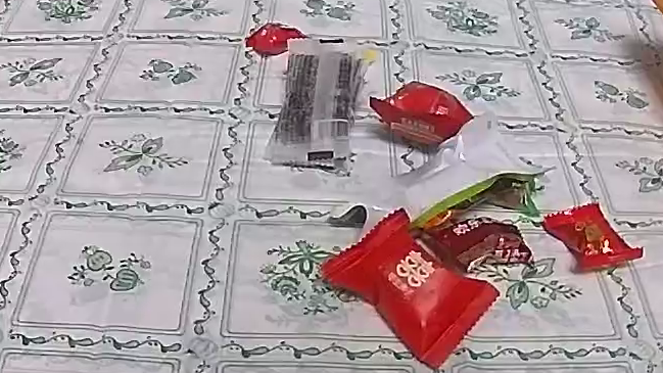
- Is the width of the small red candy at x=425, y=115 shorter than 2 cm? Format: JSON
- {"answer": false}
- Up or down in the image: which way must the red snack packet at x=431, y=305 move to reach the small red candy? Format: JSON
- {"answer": "up"}
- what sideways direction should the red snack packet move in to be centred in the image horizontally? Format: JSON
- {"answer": "left"}
